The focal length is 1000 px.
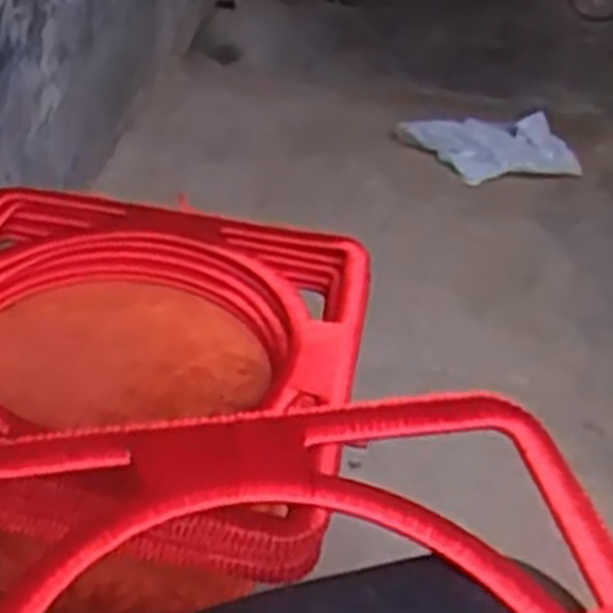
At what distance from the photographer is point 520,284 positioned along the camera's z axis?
1396 millimetres

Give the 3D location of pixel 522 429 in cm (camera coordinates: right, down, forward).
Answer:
(10.5, 6.0, 49.6)

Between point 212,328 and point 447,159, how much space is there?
0.977m

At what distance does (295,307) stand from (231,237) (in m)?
0.111

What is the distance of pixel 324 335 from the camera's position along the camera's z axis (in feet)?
2.381

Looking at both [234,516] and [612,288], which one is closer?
[234,516]

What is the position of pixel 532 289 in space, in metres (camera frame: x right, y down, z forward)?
(0.308, -0.023, 1.386)

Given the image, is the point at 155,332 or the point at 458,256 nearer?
the point at 155,332

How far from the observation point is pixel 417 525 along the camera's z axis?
452mm

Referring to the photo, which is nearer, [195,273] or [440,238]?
[195,273]

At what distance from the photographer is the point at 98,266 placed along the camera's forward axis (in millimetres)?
827

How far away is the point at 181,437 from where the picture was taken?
46.3cm

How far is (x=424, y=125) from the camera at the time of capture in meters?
1.685

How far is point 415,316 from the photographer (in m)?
1.478

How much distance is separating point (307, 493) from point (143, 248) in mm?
424

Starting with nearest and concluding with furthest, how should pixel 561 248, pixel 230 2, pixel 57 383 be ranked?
pixel 57 383, pixel 561 248, pixel 230 2

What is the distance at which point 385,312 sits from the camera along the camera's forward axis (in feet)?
4.904

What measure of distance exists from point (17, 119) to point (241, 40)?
3.911ft

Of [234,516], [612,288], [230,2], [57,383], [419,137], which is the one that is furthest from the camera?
[230,2]

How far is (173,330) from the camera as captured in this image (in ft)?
2.582

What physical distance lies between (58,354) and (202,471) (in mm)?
330

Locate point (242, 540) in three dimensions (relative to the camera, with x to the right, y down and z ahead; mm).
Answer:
(-38, 138, 588)

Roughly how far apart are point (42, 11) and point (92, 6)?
0.529 ft
